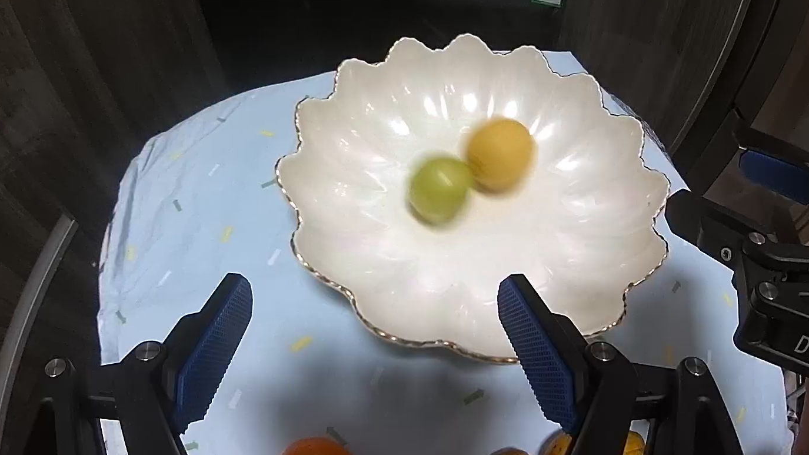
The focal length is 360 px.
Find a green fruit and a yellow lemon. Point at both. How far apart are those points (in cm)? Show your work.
Green fruit: at (442, 180), depth ~ 24.7 cm
Yellow lemon: at (501, 149), depth ~ 25.1 cm
Gap in the image plane ~ 5.1 cm
Depth gap = 25.1 - 24.7 = 0.4 cm
Total distance = sqrt(gap in the image plane**2 + depth gap**2) = sqrt(5.1**2 + 0.4**2) = 5.1 cm
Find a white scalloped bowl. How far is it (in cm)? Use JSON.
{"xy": [576, 226], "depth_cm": 25.3}
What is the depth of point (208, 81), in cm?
65.0
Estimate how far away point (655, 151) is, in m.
0.29
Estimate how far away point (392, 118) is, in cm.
31.5
